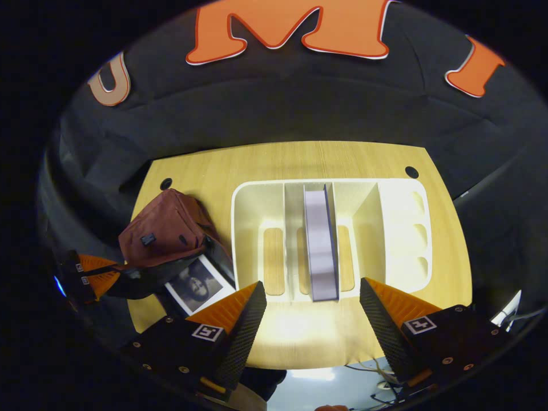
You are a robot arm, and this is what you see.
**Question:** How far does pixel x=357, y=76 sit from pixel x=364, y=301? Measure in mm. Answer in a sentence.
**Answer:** The Euclidean distance from pixel x=364, y=301 to pixel x=357, y=76 measures 408 mm.

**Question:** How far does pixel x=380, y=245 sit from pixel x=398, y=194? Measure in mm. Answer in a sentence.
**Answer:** The Euclidean distance from pixel x=398, y=194 to pixel x=380, y=245 measures 107 mm.

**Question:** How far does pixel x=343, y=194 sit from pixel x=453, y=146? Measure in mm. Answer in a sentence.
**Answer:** The Euclidean distance from pixel x=453, y=146 to pixel x=343, y=194 measures 535 mm.

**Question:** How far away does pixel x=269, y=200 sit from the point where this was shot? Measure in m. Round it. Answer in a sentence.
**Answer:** In this image, the depth of pixel x=269, y=200 is roughly 0.34 m.

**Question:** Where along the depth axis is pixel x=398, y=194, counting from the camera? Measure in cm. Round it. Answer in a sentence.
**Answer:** Measured from the camera, pixel x=398, y=194 is 26 cm away.

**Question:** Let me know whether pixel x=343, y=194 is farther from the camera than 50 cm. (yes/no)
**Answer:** No

